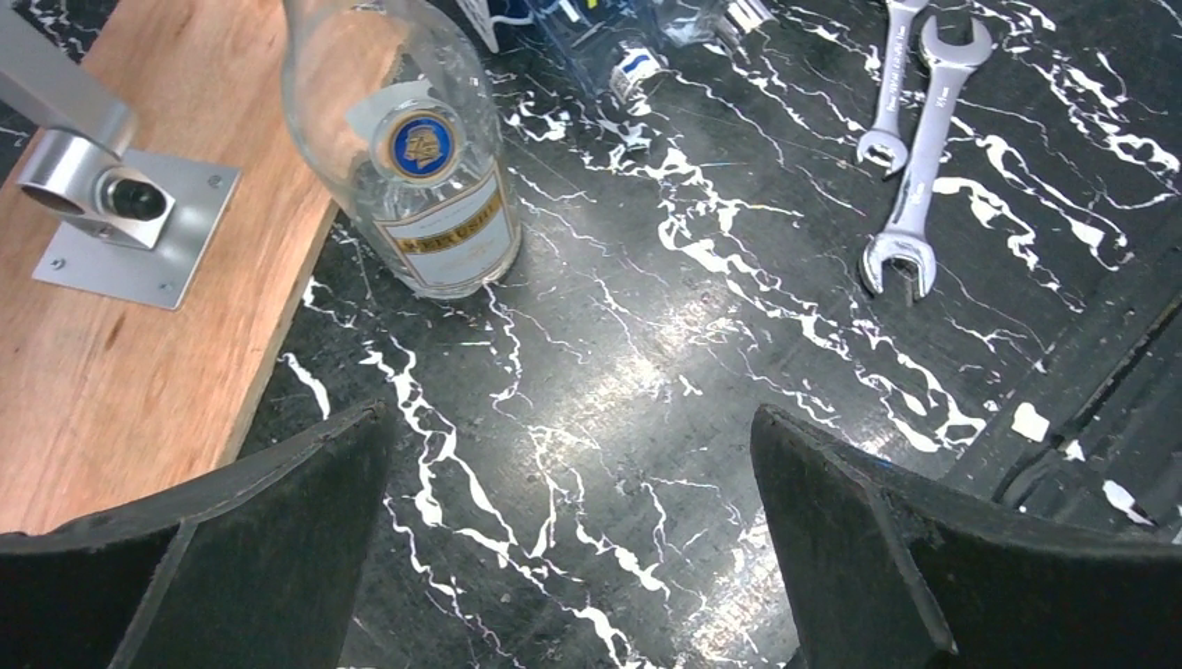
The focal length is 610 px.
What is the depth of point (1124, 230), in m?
0.369
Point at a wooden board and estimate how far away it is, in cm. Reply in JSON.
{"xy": [133, 379], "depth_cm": 34.6}
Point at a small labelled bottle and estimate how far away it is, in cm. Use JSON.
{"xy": [388, 101], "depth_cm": 22.5}
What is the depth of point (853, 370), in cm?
34.7
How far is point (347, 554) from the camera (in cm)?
12.0
